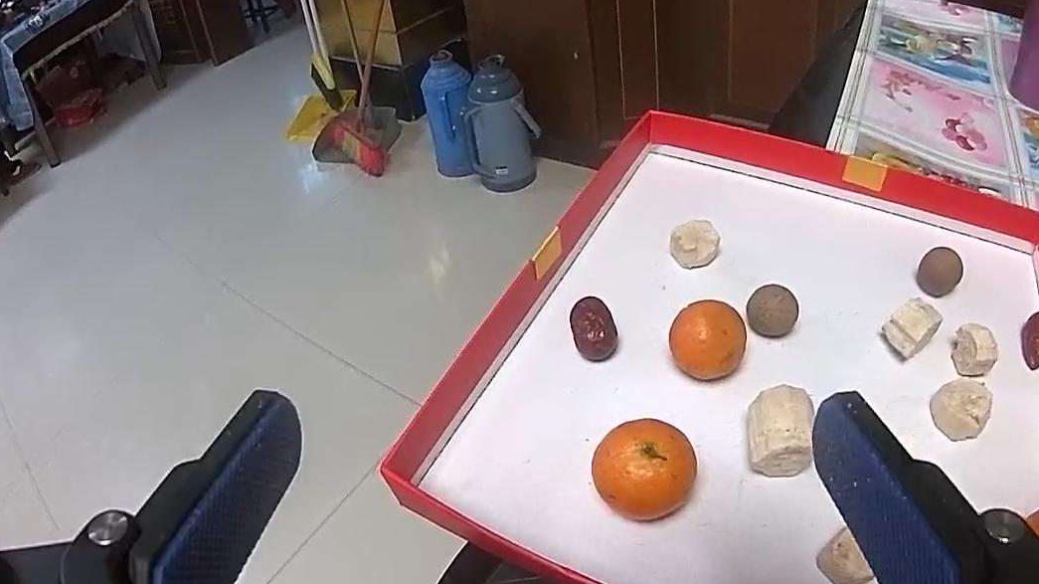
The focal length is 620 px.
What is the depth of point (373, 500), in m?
1.015
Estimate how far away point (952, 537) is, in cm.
6.1
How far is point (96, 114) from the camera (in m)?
2.840
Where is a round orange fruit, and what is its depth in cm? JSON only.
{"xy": [643, 466], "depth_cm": 18.2}
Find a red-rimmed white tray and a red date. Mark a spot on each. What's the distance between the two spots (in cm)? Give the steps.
Red-rimmed white tray: at (494, 457), depth ≈ 21.8 cm
Red date: at (594, 331), depth ≈ 24.6 cm
Gap across the image ≈ 5.8 cm
Depth gap = 24.6 - 21.8 = 2.8 cm
Total distance = √(gap across the image² + depth gap²) = √(5.8² + 2.8²) = 6.4 cm
